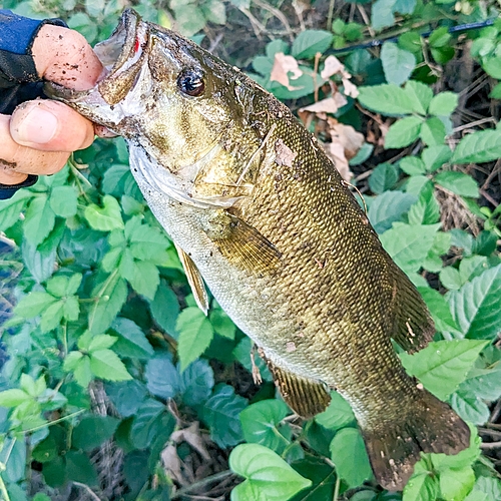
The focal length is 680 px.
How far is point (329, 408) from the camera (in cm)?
41.9
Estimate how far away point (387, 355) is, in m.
0.401
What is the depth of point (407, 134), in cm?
49.5
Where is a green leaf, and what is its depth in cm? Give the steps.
Pixel: (443, 364)
Opposite edges: (410, 375), (486, 344)
Apparent size = √((486 - 410)² + (375 - 344)²) = 82 px
Actual size ≈ 4.5 cm
Depth = focal length × actual size / apparent size = 680 × 4.5 / 82 = 37.3 cm
